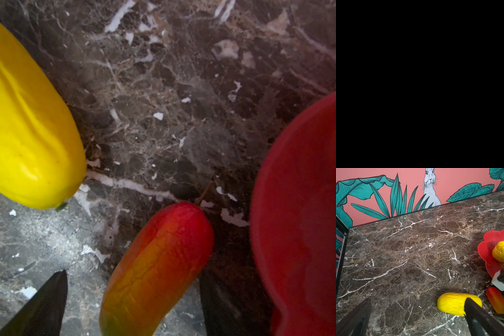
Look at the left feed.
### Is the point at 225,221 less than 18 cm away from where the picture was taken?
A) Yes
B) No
A)

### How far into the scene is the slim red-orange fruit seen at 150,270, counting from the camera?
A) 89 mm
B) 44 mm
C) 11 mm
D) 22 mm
A)

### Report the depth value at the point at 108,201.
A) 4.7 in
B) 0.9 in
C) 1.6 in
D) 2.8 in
A)

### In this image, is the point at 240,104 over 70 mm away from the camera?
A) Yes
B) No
A)

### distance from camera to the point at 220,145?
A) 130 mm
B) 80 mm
A)

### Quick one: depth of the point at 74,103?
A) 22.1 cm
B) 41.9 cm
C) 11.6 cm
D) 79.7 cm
C)

